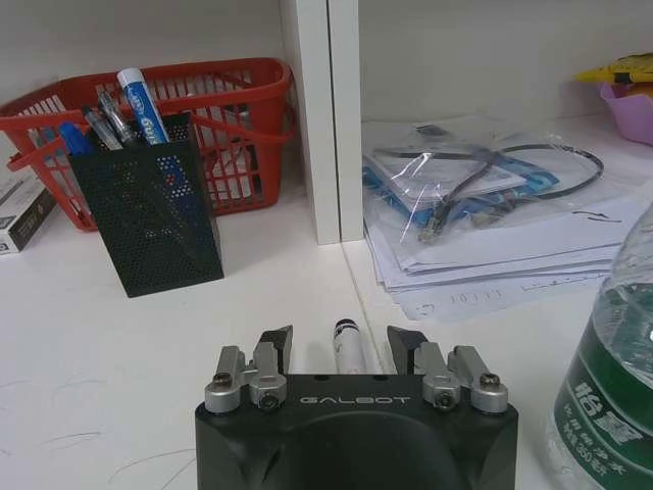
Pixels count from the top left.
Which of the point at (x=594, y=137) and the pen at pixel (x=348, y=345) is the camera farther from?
point at (x=594, y=137)
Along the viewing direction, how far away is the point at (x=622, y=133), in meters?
0.474
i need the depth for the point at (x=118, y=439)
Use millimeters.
202
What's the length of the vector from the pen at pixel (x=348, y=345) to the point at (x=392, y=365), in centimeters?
2.8
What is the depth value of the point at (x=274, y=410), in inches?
4.7
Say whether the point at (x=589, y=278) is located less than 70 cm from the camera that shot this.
yes
